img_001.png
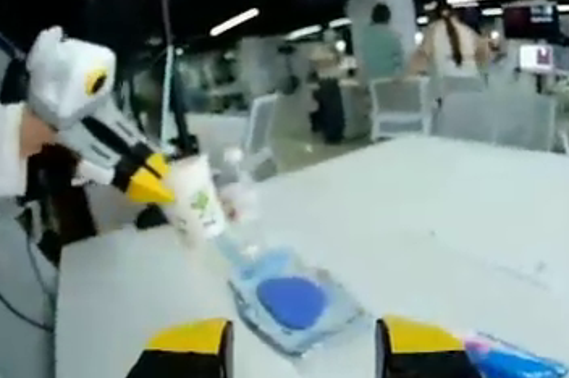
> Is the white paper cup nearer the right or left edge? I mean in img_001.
left
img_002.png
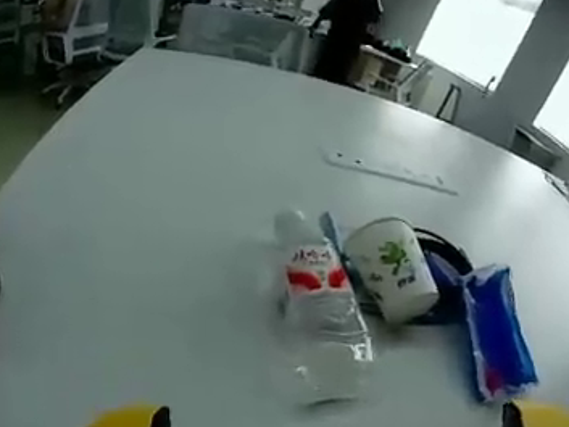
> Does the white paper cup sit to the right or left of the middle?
right
